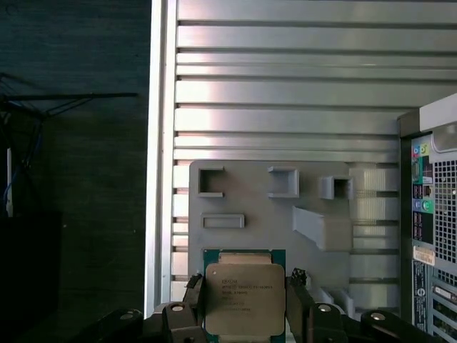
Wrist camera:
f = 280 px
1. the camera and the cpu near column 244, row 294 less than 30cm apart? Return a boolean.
True
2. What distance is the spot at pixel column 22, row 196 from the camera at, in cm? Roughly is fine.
122cm
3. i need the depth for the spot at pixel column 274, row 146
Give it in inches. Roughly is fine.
15in
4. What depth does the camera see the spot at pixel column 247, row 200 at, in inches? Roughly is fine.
15in
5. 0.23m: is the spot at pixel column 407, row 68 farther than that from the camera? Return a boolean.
True
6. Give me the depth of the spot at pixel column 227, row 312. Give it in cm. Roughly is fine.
15cm
